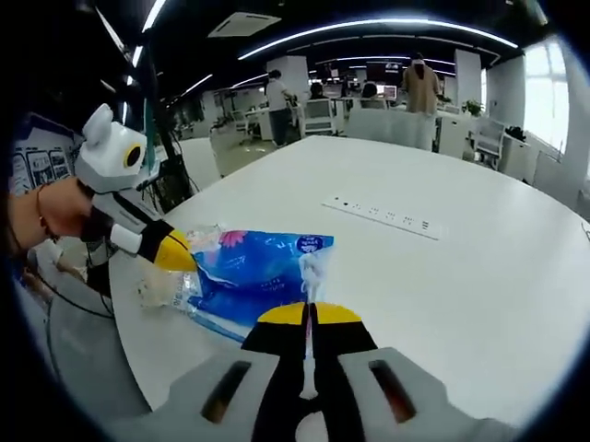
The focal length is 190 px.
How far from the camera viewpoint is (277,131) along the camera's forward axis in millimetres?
3635

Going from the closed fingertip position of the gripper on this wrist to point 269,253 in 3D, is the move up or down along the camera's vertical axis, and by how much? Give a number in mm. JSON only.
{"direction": "up", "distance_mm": 21}

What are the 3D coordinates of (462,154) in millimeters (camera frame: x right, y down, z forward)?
(2356, -911, 2104)

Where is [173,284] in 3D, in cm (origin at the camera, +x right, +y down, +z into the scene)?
(-25.7, 13.8, 29.7)

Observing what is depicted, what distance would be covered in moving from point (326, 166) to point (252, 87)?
5374 mm

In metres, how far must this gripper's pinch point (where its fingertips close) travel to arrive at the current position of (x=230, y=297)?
0.08

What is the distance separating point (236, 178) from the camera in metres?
0.70

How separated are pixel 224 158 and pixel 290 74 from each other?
303.4 centimetres

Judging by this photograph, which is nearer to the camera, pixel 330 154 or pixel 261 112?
pixel 330 154

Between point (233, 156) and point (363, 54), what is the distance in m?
4.23

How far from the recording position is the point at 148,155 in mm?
442

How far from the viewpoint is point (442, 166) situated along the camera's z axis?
0.61 meters

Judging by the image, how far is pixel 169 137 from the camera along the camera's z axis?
0.56 meters

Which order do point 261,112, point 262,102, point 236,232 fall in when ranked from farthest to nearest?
point 262,102, point 261,112, point 236,232

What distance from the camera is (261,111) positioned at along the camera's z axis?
12.602 ft

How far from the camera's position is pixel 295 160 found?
76.8 centimetres

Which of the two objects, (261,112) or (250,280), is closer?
(250,280)

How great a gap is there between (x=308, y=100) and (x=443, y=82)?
405.8 cm

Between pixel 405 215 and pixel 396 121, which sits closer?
pixel 405 215

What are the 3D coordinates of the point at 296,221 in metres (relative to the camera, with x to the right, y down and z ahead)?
(-0.020, 0.015, 0.438)

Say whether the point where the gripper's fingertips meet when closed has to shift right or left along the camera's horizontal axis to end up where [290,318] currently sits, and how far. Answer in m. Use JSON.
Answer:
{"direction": "left", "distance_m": 0.019}

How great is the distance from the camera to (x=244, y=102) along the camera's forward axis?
4698 mm

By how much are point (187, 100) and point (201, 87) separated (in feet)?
1.75

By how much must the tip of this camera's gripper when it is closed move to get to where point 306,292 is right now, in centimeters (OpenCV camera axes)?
(-1.1, 0.0, 0.3)

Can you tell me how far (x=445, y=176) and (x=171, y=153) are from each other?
1007 mm

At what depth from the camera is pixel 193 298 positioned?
152 millimetres

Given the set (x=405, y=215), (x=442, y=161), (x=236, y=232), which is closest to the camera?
(x=236, y=232)
